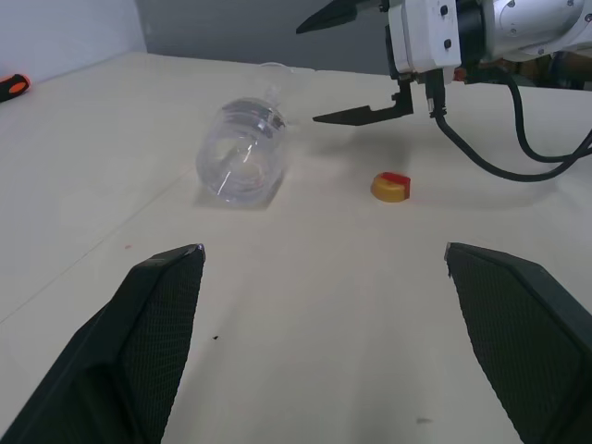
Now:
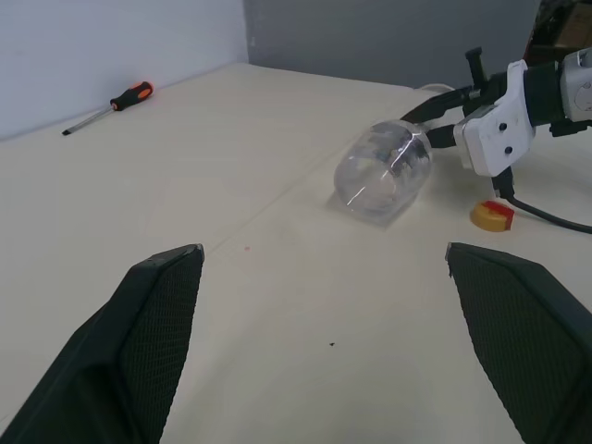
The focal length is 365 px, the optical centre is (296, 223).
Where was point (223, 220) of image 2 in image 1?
[103, 220]
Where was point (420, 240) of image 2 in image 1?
[320, 218]
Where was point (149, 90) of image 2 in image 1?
[24, 84]
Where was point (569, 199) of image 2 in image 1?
[462, 163]
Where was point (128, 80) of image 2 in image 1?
out of view
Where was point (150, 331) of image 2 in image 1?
on the gripper
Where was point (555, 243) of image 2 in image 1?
[451, 207]
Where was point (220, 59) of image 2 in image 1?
[112, 49]
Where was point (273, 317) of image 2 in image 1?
hidden
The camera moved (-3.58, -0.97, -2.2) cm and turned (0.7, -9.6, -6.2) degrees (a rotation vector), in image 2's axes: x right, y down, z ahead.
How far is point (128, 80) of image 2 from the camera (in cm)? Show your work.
In image 1: out of view, so can't triangulate
Depth by eye ≈ 59.1 cm
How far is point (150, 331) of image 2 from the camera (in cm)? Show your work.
In image 1: it moves with the camera, so can't triangulate
Depth by eye ≈ 6.8 cm
